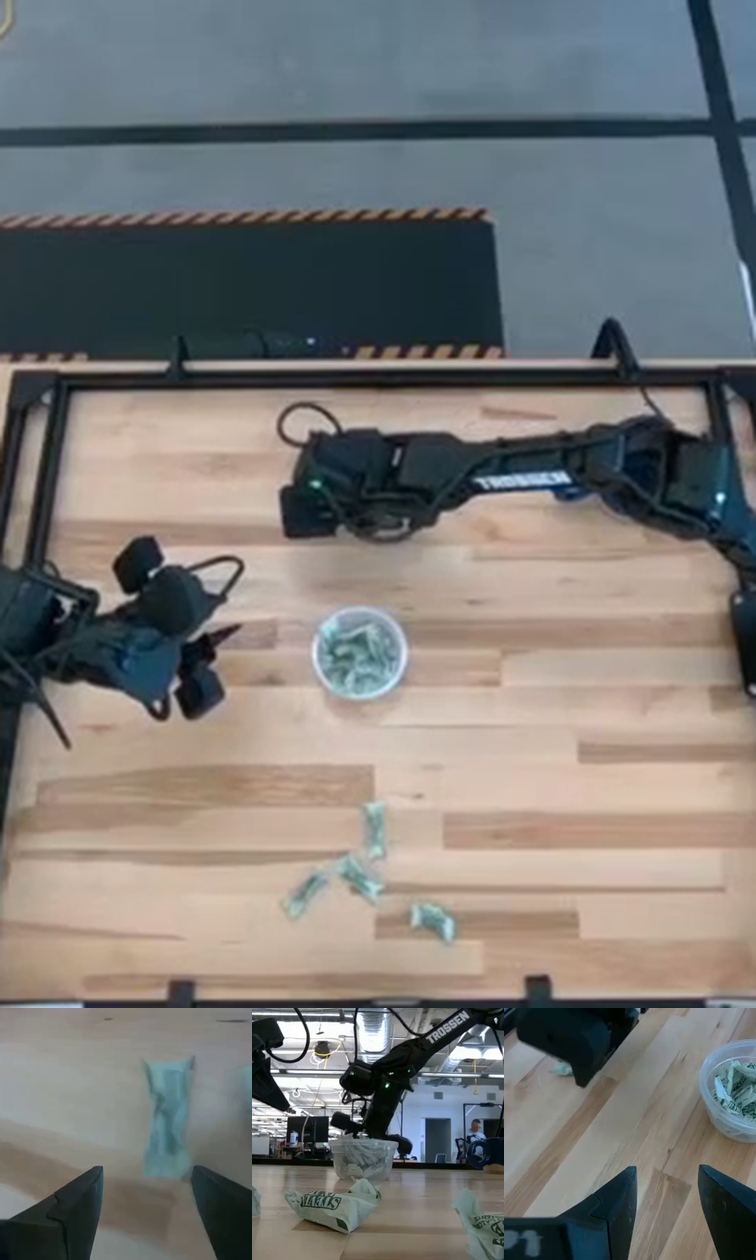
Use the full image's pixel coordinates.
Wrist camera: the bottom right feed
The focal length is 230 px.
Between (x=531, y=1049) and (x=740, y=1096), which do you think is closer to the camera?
(x=740, y=1096)

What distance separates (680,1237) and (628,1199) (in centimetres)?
13.6

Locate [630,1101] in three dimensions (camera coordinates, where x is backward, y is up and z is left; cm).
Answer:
(-27.3, 3.9, -0.1)

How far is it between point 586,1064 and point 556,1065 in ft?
0.562

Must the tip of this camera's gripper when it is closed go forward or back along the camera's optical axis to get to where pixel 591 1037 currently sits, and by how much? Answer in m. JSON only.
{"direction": "forward", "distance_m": 0.060}

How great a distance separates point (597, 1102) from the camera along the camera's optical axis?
279 mm

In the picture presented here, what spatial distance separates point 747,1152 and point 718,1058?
97 mm

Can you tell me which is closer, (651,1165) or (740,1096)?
(740,1096)

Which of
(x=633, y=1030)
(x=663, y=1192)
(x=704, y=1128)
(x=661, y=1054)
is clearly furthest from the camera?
(x=633, y=1030)

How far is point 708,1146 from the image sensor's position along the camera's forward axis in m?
0.227

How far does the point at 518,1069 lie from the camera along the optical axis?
1.089 feet

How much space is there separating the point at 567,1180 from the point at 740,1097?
0.185 m

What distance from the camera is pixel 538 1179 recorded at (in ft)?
0.792

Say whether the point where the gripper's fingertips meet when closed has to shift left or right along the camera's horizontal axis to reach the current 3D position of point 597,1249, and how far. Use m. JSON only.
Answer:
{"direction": "left", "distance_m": 0.026}

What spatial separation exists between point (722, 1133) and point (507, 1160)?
0.757ft

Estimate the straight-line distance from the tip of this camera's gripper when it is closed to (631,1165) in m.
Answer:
0.126

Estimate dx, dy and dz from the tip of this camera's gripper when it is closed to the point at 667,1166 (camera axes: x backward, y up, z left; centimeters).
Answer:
(-11.6, -1.2, -1.8)

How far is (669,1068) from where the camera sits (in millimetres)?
289

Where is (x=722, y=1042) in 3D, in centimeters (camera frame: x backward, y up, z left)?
(-29.8, 12.5, -12.6)

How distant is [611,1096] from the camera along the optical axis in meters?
0.281

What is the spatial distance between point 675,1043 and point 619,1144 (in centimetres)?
16.9

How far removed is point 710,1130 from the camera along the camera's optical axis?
0.236 m

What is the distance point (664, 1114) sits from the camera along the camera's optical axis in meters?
0.255

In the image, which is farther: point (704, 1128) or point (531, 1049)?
point (531, 1049)

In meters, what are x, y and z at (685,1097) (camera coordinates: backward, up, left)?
(-0.263, 0.043, -0.066)

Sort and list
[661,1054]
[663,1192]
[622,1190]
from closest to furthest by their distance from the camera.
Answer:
[622,1190]
[663,1192]
[661,1054]

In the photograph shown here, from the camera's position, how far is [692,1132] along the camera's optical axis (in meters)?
0.239
